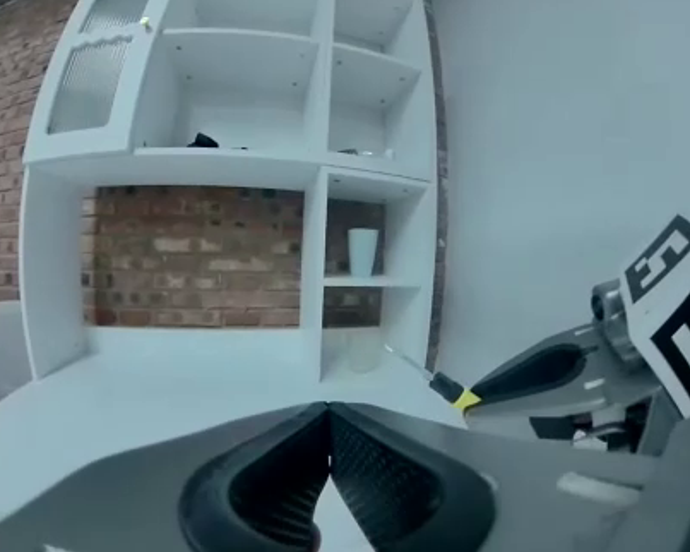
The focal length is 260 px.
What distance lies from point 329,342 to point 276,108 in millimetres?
776

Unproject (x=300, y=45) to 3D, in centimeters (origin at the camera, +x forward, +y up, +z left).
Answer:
(53.2, 59.3, 11.1)

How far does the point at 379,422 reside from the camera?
3.38 inches

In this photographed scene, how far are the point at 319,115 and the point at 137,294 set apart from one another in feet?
2.559

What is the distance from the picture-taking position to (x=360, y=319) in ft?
3.197

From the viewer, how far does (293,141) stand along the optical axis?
0.769m

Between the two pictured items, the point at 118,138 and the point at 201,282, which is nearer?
the point at 118,138

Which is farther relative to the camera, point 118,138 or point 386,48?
point 386,48

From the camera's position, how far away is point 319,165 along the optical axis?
0.558 m

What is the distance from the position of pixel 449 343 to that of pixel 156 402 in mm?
1056

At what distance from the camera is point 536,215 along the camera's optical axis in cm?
70.6

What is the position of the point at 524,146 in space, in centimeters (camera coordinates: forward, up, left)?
(72.1, 43.7, -60.4)

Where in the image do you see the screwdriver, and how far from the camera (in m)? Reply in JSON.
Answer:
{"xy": [468, 398], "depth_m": 0.179}

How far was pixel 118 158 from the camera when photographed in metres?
0.434

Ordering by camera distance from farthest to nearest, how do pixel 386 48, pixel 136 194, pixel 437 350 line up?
1. pixel 437 350
2. pixel 386 48
3. pixel 136 194

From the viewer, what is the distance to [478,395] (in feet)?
0.631

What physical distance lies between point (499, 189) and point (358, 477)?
100.9cm

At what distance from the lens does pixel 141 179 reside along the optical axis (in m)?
0.595
